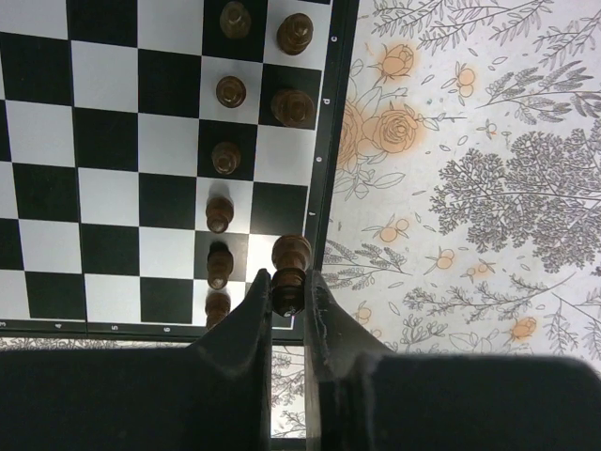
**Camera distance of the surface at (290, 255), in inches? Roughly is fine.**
It's 6 in away.

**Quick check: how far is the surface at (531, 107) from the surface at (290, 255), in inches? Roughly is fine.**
It comes to 8 in.

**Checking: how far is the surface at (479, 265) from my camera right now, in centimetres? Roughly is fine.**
It's 29 cm away.

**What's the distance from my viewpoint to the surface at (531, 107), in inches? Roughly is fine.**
The surface at (531, 107) sits about 10 in away.

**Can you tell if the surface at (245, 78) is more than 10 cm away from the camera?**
yes

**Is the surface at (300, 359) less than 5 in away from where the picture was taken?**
no

